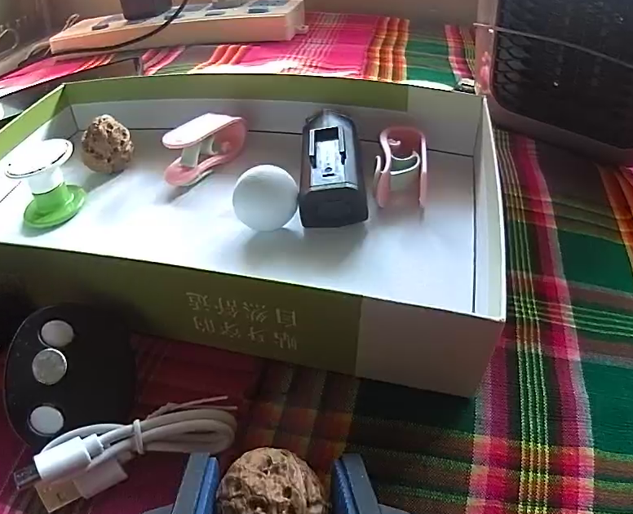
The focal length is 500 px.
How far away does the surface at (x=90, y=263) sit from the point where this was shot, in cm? 14.2cm.
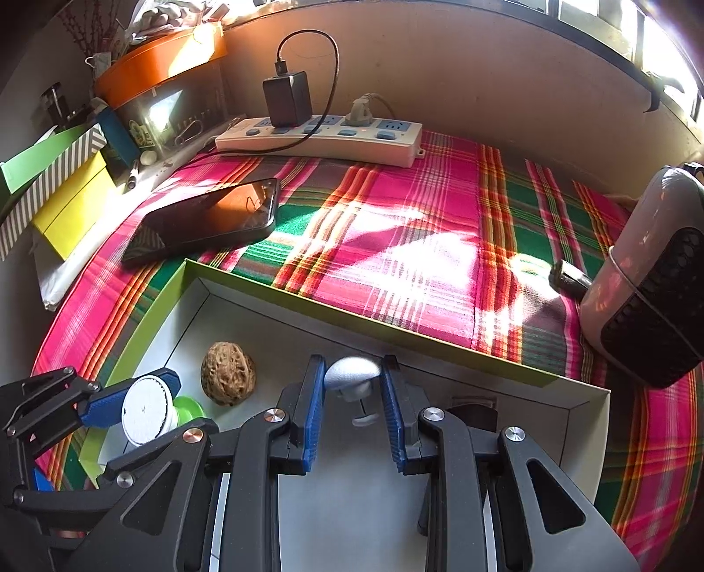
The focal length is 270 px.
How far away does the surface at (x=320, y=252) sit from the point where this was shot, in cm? 18.1cm.
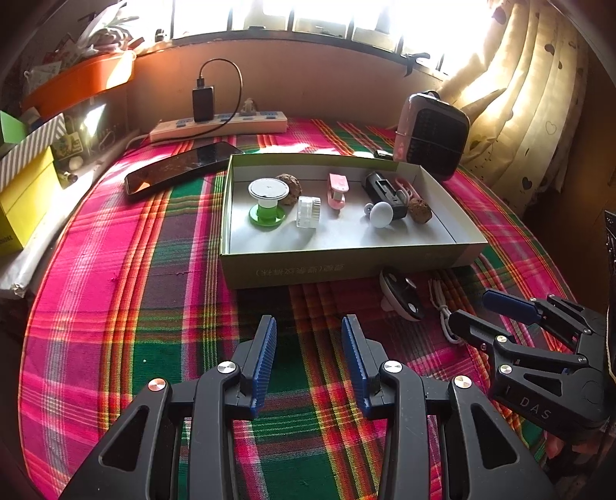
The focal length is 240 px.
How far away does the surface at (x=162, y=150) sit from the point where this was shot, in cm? 30.7cm.
